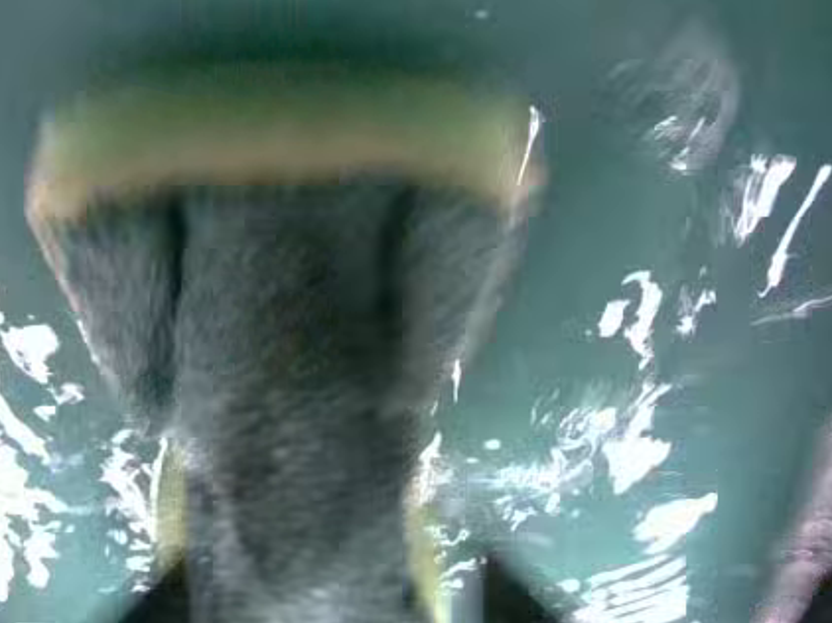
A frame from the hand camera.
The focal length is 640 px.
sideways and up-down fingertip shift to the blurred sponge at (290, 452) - left by 5 mm, then up by 28 mm
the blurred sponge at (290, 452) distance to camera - 77 mm
